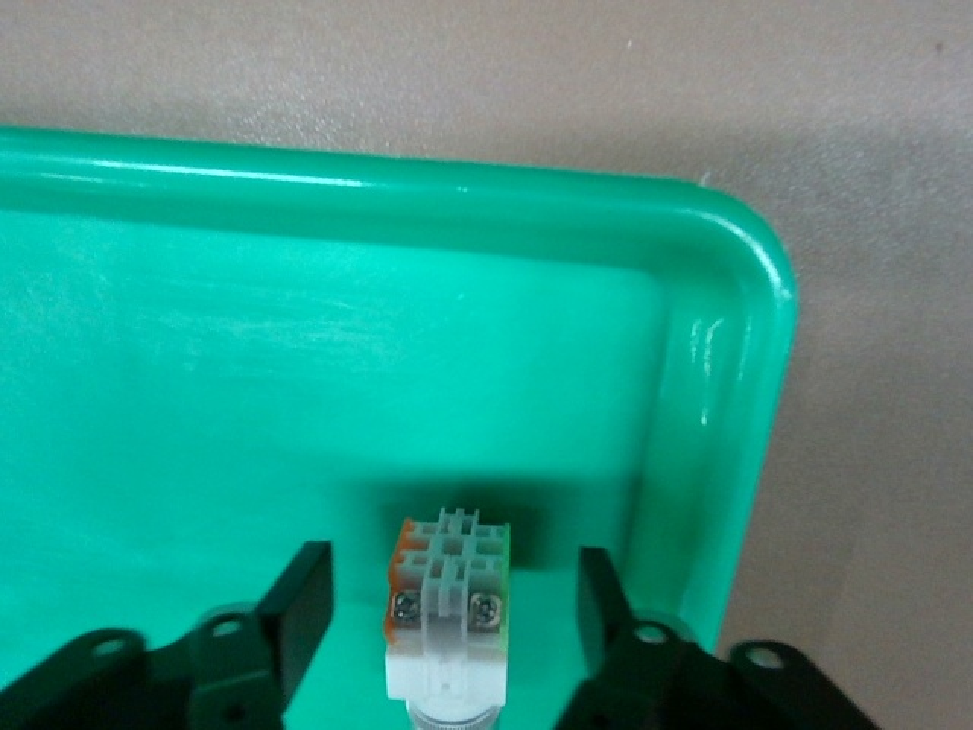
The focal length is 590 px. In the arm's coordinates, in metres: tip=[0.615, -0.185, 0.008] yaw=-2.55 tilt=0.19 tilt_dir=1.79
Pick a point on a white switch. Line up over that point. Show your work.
White switch: at (449, 601)
Going straight down, the gripper lands at: (454, 594)
Gap right in the picture ≈ 0.003 m
Gap up in the picture ≈ 0.016 m
Picture right, in the arm's axes = (cos(yaw), sin(yaw)) = (cos(-2.55), sin(-2.55)) = (-0.830, -0.558)
Picture up, in the arm's axes = (-sin(yaw), cos(yaw)) = (0.558, -0.830)
Move = gap right × picture right + gap up × picture up = 0.003 × (-0.830, -0.558) + 0.016 × (0.558, -0.830) = (0.006, -0.015) m
New position = tip + move = (0.615, -0.185) + (0.006, -0.015) = (0.621, -0.200) m
Length of the move = √(0.006² + (-0.015)²) = 0.016 m
Lined up already (within 0.02 m)? 0.016 < 0.02, so yes
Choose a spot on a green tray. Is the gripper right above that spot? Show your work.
Green tray: at (458, 199)
Going straight down, the gripper lands at: (454, 594)
Gap right in the picture ≈ 0.007 m
Gap up in the picture ≈ 0.105 m
Picture right, in the arm's axes = (cos(yaw), sin(yaw)) = (cos(-2.55), sin(-2.55)) = (-0.830, -0.558)
Picture up, in the arm's axes = (-sin(yaw), cos(yaw)) = (0.558, -0.830)
Move = gap right × picture right + gap up × picture up = 0.007 × (-0.830, -0.558) + 0.105 × (0.558, -0.830) = (0.053, -0.091) m
New position = tip + move = (0.615, -0.185) + (0.053, -0.091) = (0.668, -0.276) m
Length of the move = √(0.053² + (-0.091)²) = 0.105 m
Lined up (within 0.02 m)? 0.105 ≥ 0.02, so no
